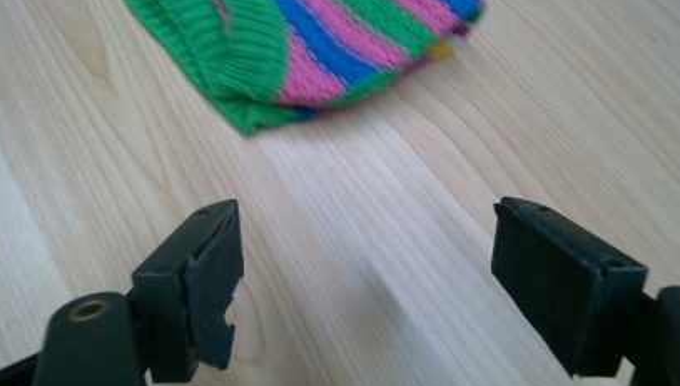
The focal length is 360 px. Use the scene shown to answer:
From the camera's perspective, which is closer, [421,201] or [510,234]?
[510,234]

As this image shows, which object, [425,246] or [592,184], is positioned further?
[592,184]

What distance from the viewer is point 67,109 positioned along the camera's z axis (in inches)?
5.33

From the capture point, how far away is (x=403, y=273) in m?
0.14

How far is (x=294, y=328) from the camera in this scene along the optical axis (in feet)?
0.41

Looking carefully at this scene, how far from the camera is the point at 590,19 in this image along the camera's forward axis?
22.8 centimetres

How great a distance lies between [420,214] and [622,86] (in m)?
0.16

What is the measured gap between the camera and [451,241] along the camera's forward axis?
148mm

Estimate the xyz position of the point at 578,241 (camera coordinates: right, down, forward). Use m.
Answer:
(0.047, 0.009, 0.071)

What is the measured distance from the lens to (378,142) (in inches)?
6.21

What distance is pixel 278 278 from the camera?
5.08 inches

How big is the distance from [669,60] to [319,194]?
240mm

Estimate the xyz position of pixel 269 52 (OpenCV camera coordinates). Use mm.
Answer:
(-29, -57, 148)

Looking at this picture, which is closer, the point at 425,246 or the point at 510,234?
the point at 510,234

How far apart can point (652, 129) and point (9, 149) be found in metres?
0.29

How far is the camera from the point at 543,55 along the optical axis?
202 millimetres

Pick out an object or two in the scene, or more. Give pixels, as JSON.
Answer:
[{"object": "green ribbed band", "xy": [228, 62]}]

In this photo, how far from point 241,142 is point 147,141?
35mm
